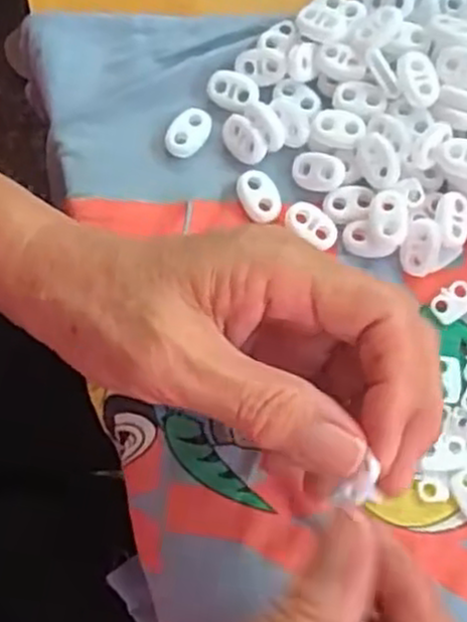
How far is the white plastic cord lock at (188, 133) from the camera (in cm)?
32.0
